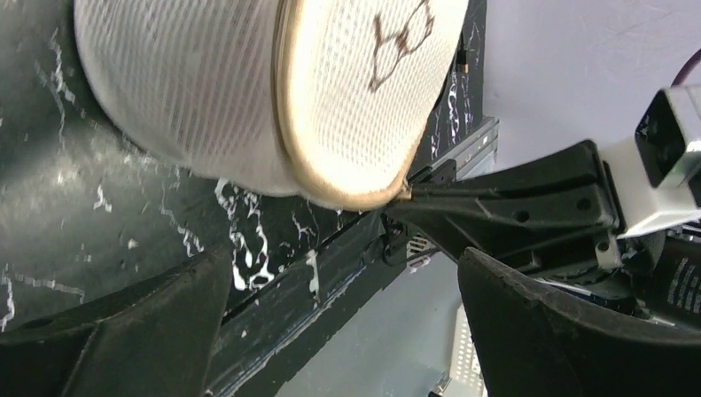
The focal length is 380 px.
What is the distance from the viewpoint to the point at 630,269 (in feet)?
0.828

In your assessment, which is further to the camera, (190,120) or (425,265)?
(425,265)

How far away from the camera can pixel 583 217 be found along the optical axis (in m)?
0.208

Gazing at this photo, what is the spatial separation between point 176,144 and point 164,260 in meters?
0.104

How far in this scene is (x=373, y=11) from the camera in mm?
152

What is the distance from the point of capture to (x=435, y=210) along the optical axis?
237 millimetres

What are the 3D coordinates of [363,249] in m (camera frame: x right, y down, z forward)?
(0.016, 0.062, 0.468)

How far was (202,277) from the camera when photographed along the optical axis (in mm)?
118

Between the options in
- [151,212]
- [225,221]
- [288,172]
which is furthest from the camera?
[225,221]

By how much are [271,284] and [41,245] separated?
186 mm

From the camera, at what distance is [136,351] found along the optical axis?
8.2cm

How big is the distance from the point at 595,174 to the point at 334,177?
15.7 centimetres

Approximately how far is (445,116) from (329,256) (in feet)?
0.933

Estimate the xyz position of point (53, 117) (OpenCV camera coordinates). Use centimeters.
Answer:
(-15.6, -4.3, 19.9)

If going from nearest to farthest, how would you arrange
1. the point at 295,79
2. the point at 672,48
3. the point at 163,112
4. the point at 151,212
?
the point at 295,79
the point at 163,112
the point at 151,212
the point at 672,48

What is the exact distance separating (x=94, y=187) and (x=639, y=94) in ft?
2.268

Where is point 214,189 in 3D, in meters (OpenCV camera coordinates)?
(-0.101, -0.007, 0.284)

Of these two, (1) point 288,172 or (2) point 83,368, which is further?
(1) point 288,172

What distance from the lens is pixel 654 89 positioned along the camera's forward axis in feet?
1.820

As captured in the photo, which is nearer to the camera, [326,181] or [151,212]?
[326,181]

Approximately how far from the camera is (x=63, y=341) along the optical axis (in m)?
0.061

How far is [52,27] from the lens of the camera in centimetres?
19.2

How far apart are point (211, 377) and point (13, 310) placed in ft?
0.537
